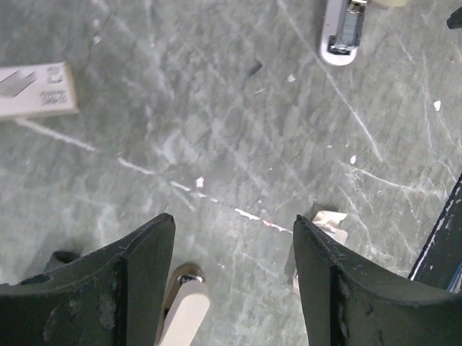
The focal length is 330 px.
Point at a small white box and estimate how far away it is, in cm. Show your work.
Location: (27, 90)
Edge pixels: (16, 66), (20, 115)
Apparent span = sqrt((20 - 16)^2 + (115 - 66)^2) = 49 px
Actual span ≈ 2.8 cm
Depth = focal length * actual span / apparent span = 330 * 2.8 / 49 = 18.9 cm
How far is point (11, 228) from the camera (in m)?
0.222
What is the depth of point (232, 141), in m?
0.260
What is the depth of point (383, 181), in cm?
31.6
